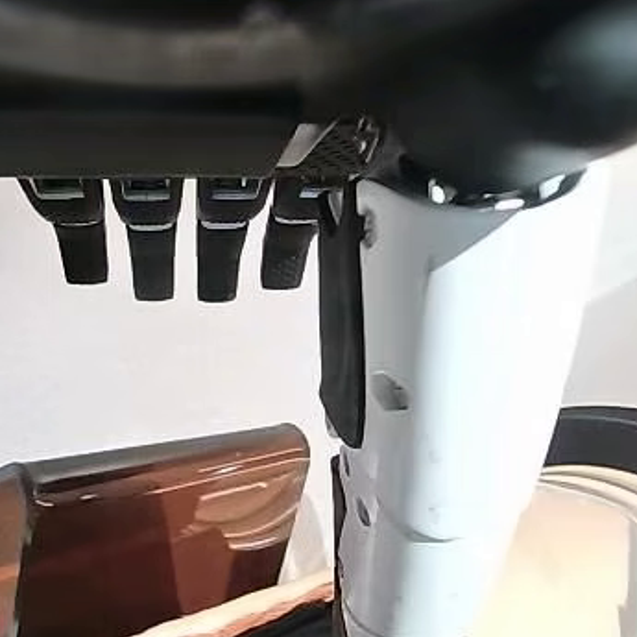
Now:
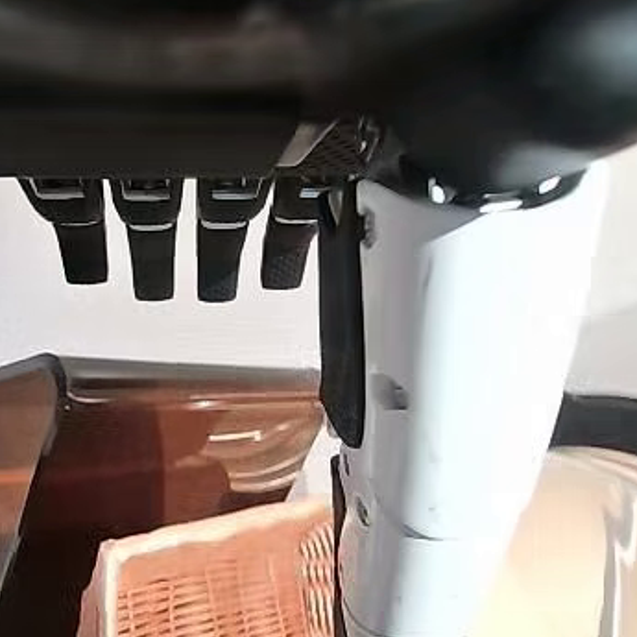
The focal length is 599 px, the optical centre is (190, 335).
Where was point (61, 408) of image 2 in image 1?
[33, 515]
